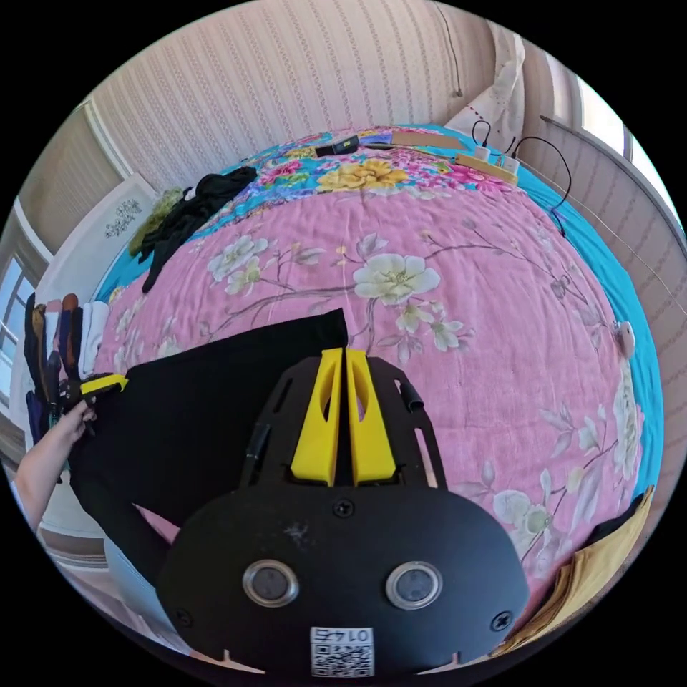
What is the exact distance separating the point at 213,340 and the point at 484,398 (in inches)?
11.92

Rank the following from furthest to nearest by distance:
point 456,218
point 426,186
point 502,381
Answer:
1. point 426,186
2. point 456,218
3. point 502,381

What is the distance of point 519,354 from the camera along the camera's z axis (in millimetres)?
153

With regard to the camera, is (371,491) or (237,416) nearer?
(371,491)

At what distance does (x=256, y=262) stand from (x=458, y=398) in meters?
0.30

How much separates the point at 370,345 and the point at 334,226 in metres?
0.20

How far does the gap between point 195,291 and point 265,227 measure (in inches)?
6.61

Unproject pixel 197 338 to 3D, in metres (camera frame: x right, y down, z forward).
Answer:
(-0.204, -0.017, 0.235)

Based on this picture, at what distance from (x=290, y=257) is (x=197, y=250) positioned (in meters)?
0.30

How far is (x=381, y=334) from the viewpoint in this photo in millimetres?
187

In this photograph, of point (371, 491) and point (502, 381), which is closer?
point (371, 491)

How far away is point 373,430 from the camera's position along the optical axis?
0.07 metres

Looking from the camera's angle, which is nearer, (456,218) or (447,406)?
(447,406)

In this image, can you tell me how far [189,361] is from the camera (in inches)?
8.78

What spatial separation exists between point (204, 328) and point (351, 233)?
0.798 feet

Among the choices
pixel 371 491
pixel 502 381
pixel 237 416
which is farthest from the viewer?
pixel 237 416

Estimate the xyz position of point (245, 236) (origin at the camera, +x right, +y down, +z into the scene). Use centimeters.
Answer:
(-18.5, -21.3, 31.2)

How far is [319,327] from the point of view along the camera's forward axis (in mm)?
199

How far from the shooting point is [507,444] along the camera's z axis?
0.414ft

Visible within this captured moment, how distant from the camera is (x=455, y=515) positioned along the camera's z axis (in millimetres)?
39

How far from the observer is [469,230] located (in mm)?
226

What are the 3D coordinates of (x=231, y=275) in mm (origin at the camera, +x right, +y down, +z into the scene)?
(-172, -114, 264)

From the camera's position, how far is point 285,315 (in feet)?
0.70
